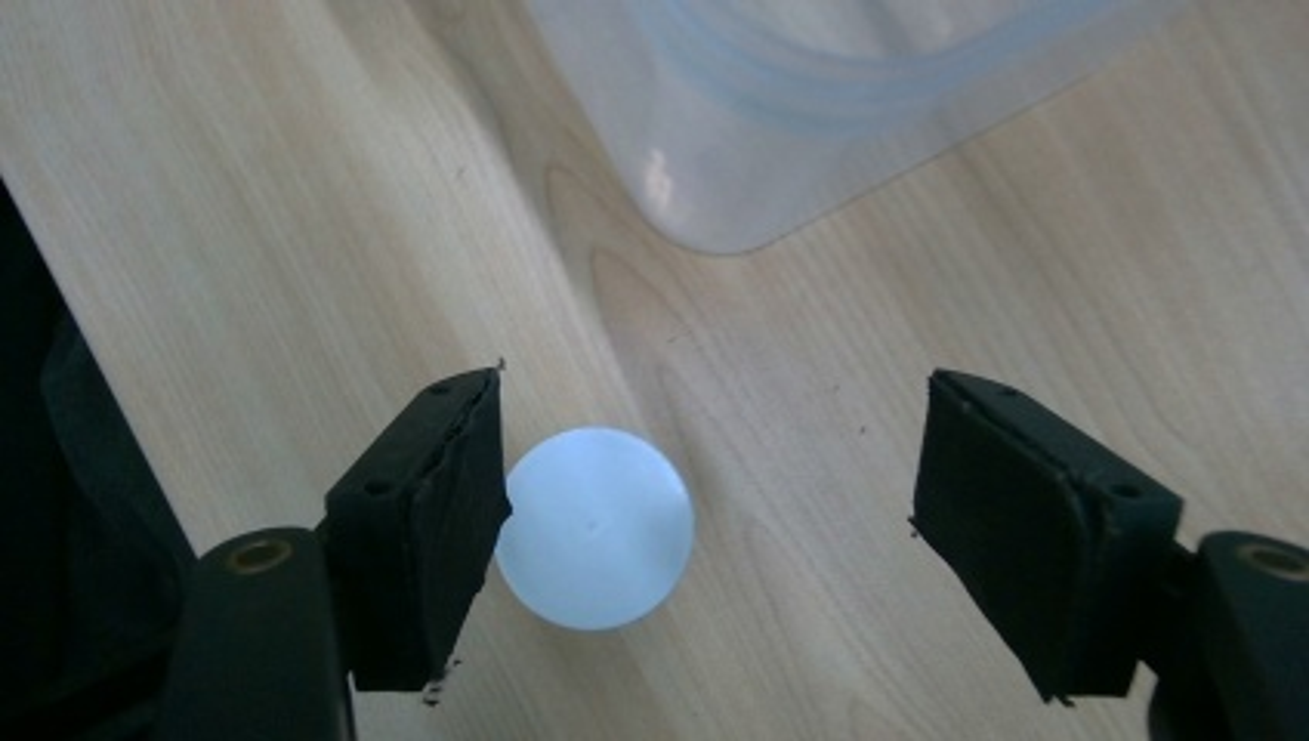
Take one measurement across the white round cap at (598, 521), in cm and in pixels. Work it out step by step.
Actual size ≈ 4.0 cm
Opposite edges: (582, 629), (612, 431)
Size in the image = √((612 − 582)² + (629 − 431)²) = 200 px
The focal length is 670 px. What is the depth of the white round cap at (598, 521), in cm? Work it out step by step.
Distance = focal length × actual size ÷ size in the image = 670 × 4.0 ÷ 200 = 13.4 cm
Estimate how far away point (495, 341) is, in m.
0.189
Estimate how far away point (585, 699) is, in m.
0.179
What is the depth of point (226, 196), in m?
0.187
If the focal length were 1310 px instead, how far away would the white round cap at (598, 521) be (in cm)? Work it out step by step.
Distance = focal length × actual size ÷ size in the image = 1310 × 4.0 ÷ 200 = 26.2 cm
